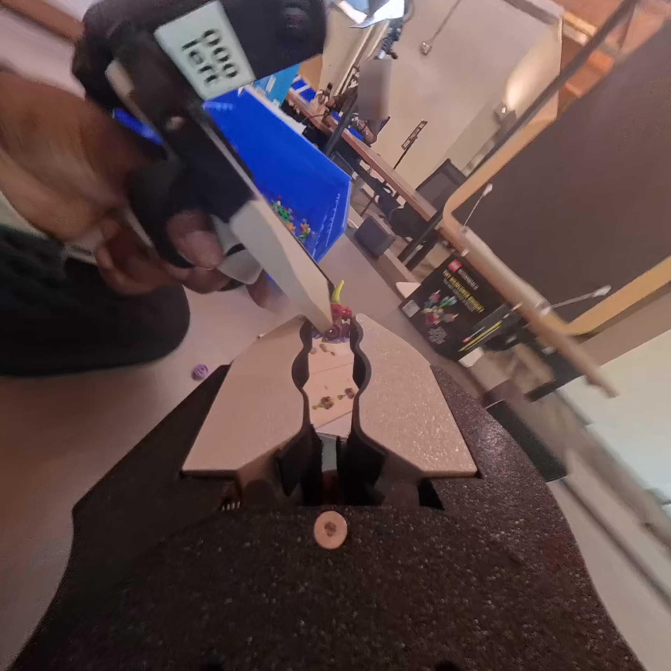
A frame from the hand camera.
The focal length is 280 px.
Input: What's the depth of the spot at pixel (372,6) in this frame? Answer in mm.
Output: about 667mm
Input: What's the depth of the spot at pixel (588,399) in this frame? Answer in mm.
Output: about 3749mm
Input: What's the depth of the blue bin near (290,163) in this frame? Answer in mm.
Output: about 489mm
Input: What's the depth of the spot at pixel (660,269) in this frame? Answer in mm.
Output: about 428mm
